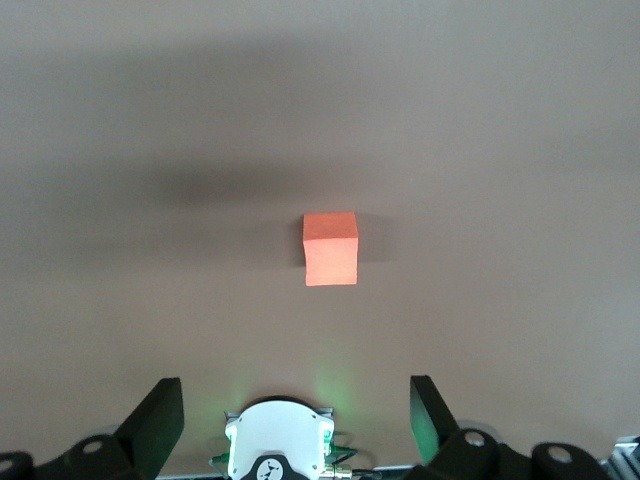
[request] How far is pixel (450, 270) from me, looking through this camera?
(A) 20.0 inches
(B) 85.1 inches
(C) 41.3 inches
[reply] (A) 20.0 inches
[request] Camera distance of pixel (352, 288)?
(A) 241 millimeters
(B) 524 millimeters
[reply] (B) 524 millimeters
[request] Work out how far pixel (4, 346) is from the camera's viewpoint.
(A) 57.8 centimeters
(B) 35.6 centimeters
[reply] (A) 57.8 centimeters
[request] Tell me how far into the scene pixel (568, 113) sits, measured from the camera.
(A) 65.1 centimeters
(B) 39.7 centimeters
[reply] (B) 39.7 centimeters
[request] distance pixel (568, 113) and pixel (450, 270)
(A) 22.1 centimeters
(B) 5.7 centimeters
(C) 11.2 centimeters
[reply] (A) 22.1 centimeters
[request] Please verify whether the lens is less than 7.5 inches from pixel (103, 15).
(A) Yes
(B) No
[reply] (B) No
